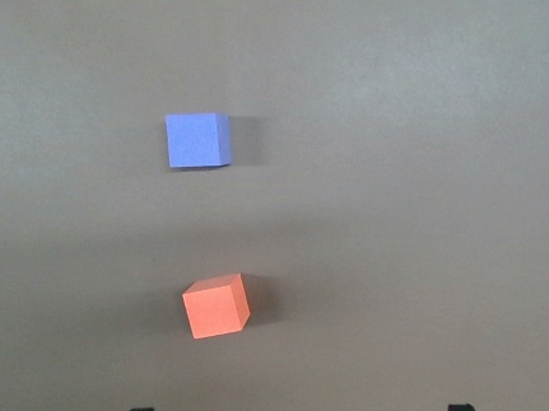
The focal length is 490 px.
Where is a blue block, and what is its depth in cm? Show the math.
Location: (198, 136)
Opposite edges: (197, 114), (199, 166)
Apparent size = √((199 - 197)² + (166 - 114)²) = 52 px
Real size ≈ 6.0 cm
Distance = focal length × real size / apparent size = 490 × 6.0 / 52 = 56.5 cm
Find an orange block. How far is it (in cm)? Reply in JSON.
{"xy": [218, 309], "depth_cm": 60.8}
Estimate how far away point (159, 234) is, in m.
0.658
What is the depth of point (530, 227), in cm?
64.7
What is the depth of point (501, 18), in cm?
59.5
